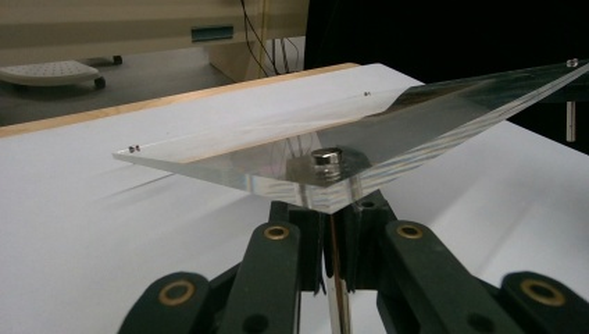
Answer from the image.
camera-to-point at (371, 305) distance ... 20.8 cm
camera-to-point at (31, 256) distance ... 20.6 cm
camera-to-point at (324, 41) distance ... 128.0 cm
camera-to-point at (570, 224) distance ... 30.0 cm
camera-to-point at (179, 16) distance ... 125.5 cm
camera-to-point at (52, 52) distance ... 107.2 cm
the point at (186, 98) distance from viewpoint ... 41.8 cm
